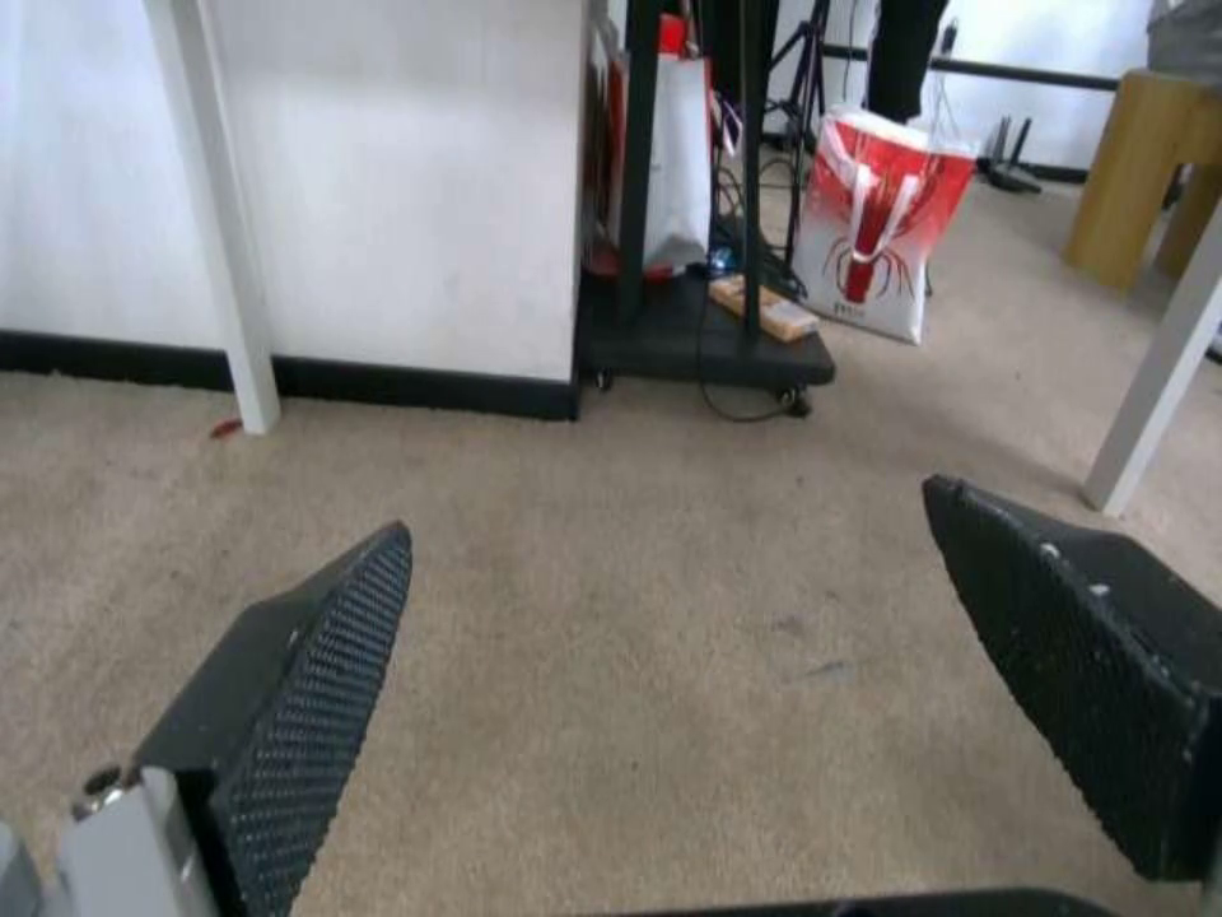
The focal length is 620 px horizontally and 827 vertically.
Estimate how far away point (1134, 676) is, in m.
0.07
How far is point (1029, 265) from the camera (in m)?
1.76
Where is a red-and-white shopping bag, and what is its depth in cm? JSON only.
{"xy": [885, 192], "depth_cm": 116.3}
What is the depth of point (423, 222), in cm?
79.6
